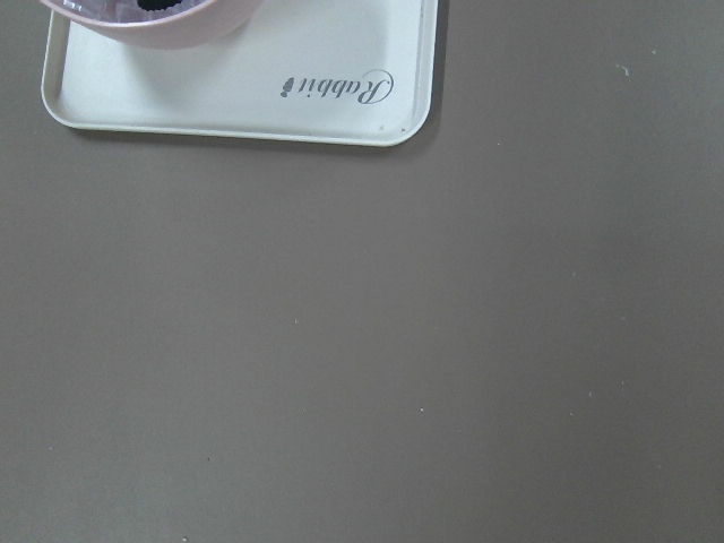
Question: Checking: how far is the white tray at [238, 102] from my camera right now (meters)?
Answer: 0.410

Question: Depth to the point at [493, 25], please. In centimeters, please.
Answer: 40.7

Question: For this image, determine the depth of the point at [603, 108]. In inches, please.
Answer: 15.6

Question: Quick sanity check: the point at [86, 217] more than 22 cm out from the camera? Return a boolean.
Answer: True

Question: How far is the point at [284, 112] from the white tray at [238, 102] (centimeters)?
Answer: 3.8

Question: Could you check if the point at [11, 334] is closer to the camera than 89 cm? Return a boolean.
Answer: True

